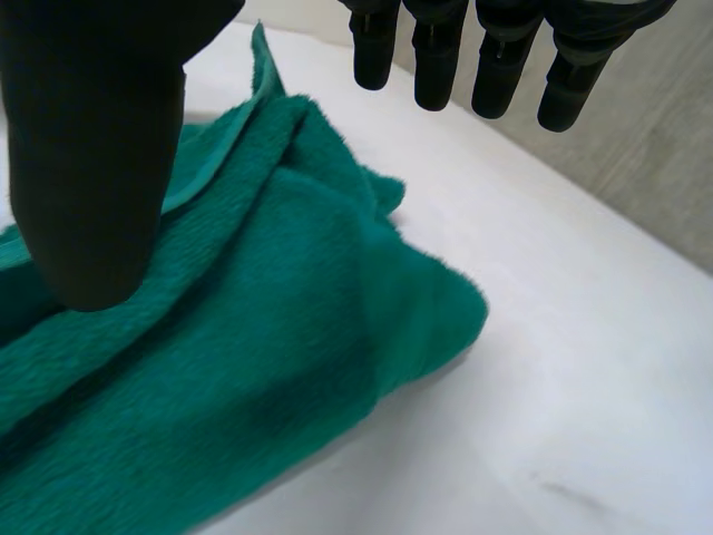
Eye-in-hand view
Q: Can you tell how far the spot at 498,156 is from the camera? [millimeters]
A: About 694 millimeters.
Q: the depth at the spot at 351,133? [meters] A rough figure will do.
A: About 0.54 meters.
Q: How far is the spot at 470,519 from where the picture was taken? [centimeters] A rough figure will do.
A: About 21 centimeters.
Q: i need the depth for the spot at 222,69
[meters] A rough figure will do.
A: About 0.56 meters.
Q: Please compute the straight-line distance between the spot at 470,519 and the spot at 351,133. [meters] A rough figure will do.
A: About 0.44 meters.
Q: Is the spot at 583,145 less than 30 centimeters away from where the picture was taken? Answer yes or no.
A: No.
